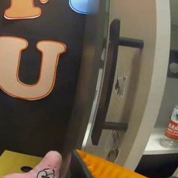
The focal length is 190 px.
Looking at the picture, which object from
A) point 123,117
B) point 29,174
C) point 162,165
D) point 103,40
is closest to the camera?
point 123,117

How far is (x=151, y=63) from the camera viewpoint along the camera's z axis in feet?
0.557

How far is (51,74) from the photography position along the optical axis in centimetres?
82.9

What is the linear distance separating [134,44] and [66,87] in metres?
0.686

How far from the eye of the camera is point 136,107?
19.4 centimetres

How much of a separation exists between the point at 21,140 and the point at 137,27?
861mm

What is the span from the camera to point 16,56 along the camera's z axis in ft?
2.590

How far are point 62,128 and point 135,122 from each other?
0.750 m

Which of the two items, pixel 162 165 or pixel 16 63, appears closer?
pixel 162 165

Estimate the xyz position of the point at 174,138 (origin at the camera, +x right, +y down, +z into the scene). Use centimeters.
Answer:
(25.3, 16.2, 48.2)

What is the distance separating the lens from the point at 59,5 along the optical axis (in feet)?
2.607

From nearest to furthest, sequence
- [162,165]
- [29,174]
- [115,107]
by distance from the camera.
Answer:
1. [115,107]
2. [29,174]
3. [162,165]

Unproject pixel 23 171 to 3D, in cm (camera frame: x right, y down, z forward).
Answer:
(-24.9, 41.9, 72.1)

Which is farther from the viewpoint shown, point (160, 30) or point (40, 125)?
point (40, 125)

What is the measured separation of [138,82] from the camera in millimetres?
199

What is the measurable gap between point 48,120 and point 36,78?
23.7 centimetres

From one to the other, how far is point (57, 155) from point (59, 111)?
13.92 inches

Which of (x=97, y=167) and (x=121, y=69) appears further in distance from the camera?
(x=121, y=69)

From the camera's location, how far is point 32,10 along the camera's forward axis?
0.776 meters

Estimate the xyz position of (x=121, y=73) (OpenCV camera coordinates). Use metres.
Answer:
(0.048, -0.024, 0.273)

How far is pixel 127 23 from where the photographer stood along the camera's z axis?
10.17 inches

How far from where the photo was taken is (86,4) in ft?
2.613

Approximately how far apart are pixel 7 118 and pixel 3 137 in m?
0.127
